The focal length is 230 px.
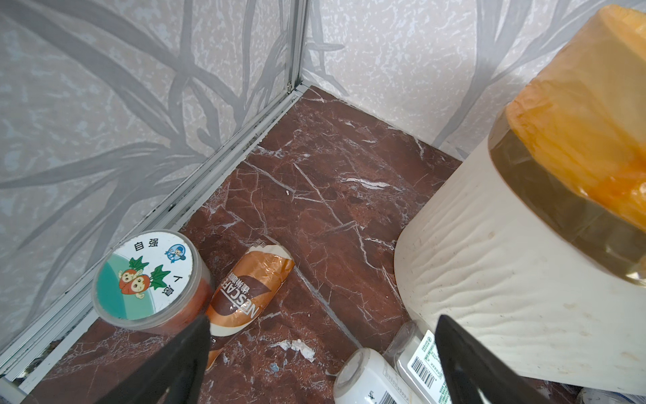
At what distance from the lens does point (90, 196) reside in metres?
0.275

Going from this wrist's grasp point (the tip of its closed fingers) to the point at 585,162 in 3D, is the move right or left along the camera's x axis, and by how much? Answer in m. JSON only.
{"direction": "right", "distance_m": 0.145}

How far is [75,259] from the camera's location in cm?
29.2

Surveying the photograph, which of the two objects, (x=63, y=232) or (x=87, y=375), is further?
(x=63, y=232)

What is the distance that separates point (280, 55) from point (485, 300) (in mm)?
551

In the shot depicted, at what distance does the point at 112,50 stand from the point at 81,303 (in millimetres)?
274

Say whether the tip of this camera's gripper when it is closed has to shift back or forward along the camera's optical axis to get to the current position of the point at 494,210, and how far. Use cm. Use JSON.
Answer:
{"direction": "forward", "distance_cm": 8.8}

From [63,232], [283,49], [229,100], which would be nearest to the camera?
[63,232]

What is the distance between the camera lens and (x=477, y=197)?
0.202 m

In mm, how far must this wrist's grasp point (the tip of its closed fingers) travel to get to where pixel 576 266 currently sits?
161

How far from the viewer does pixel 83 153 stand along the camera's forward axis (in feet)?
0.817

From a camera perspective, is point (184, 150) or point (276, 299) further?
point (184, 150)

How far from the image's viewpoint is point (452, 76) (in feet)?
1.478

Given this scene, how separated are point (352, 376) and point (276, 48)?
553mm

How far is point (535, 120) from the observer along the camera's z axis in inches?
6.10

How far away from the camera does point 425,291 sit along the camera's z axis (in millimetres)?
278

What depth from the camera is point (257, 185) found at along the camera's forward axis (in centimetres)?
38.0

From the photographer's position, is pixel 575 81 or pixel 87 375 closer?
pixel 575 81

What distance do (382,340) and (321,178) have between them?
0.830 ft

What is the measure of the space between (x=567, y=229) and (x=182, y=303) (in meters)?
0.293

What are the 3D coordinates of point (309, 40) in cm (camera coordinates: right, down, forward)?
(-2.9, -34.4, 51.9)

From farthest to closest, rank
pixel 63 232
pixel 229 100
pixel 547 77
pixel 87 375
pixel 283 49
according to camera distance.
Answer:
1. pixel 283 49
2. pixel 229 100
3. pixel 63 232
4. pixel 87 375
5. pixel 547 77

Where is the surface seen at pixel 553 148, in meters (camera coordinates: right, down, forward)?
(0.142, -0.030, 0.139)

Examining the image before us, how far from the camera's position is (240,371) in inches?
10.04

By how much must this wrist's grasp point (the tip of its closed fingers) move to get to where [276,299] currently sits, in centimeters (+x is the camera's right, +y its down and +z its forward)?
(-5.9, 7.1, 20.6)

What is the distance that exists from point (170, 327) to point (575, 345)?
334 millimetres

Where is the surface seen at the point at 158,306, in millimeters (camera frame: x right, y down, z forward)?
(-141, 85, 196)
